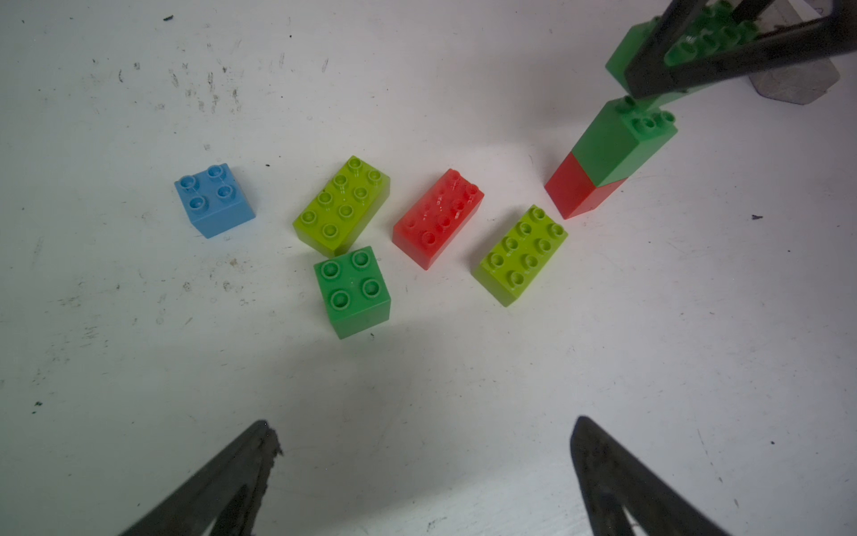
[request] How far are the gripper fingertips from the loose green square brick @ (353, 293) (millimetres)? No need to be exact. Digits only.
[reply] 77
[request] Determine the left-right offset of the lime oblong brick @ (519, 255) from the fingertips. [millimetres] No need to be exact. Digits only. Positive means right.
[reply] 62
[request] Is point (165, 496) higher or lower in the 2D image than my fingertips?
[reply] lower
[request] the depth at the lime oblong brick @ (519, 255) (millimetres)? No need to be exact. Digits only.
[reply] 196
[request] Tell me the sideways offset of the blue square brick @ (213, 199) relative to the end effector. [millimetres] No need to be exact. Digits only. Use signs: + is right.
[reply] -128
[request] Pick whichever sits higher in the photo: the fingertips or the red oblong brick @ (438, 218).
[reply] the red oblong brick @ (438, 218)
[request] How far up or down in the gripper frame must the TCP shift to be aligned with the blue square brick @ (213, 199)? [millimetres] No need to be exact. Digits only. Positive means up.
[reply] 38
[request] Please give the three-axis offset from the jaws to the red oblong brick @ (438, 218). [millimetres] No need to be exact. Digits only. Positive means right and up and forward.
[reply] (9, 24, 125)
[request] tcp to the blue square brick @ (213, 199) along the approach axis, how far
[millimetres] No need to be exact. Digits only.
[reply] 117
